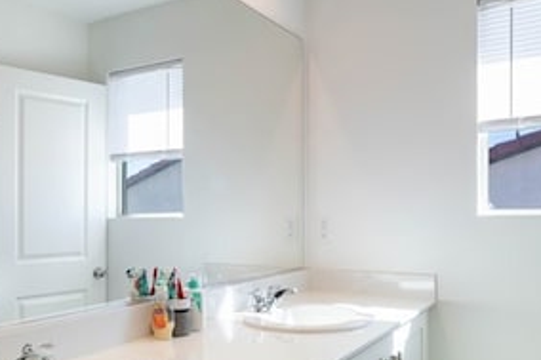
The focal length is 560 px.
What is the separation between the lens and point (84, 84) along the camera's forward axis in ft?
5.24

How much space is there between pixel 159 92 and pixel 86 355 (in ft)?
2.98

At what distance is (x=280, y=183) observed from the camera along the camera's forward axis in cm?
251

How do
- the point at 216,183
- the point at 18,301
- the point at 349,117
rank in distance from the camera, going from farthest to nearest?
the point at 349,117 → the point at 216,183 → the point at 18,301

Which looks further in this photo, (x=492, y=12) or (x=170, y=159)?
(x=492, y=12)

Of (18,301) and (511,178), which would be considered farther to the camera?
(511,178)

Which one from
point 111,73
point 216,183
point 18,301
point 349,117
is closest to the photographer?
point 18,301

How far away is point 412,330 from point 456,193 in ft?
1.97

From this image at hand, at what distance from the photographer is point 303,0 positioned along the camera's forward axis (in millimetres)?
2687

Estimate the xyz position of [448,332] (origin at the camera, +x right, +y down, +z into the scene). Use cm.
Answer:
(71, 63, 232)

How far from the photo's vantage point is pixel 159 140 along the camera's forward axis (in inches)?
73.7

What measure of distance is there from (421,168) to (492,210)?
0.32m

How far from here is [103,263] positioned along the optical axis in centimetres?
159

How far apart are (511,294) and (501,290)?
3cm

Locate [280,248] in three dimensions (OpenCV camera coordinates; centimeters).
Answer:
(4, 31, 250)

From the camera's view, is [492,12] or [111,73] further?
[492,12]

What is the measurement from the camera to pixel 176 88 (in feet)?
6.52

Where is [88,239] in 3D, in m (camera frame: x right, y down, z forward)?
(-0.53, 0.17, 1.57)

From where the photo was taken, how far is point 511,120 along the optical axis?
7.49ft

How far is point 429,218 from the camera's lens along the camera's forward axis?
7.79ft

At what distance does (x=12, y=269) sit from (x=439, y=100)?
1770 mm

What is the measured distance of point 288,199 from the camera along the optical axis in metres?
2.55

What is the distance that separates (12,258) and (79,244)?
24 cm
